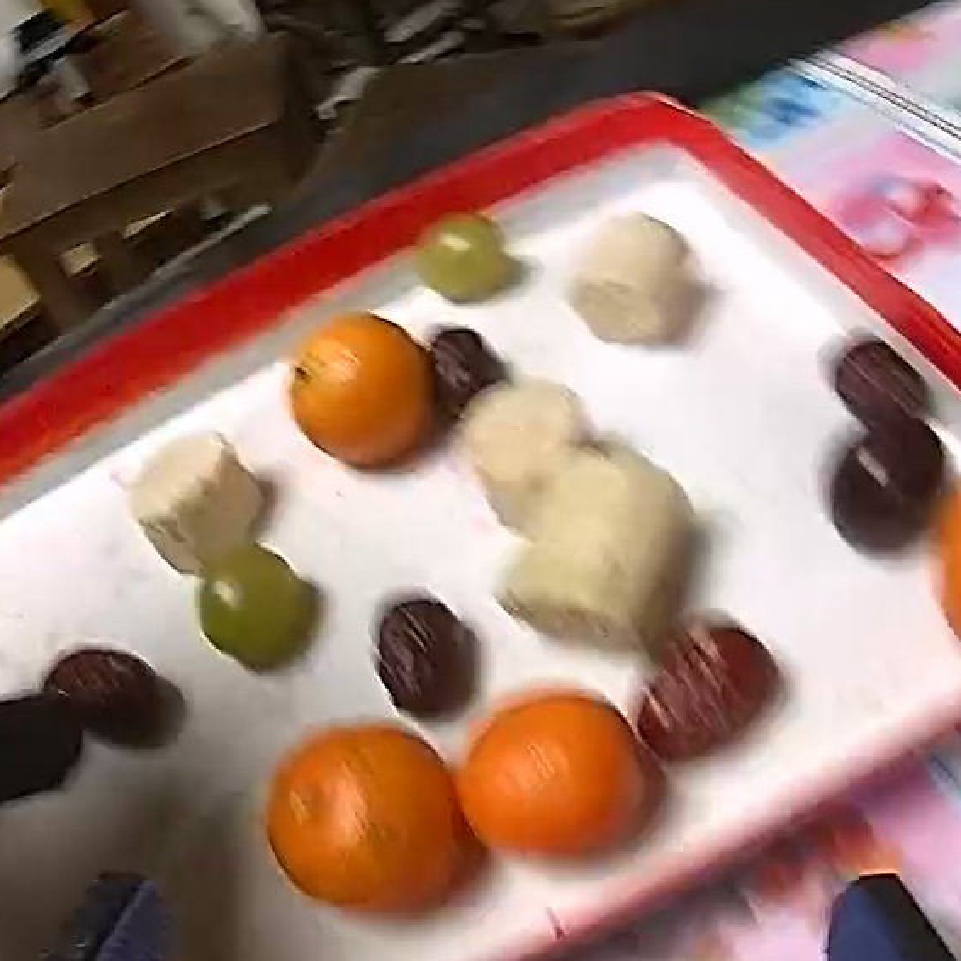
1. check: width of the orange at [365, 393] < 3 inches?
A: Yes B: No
A
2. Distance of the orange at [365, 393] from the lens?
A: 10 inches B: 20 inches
A
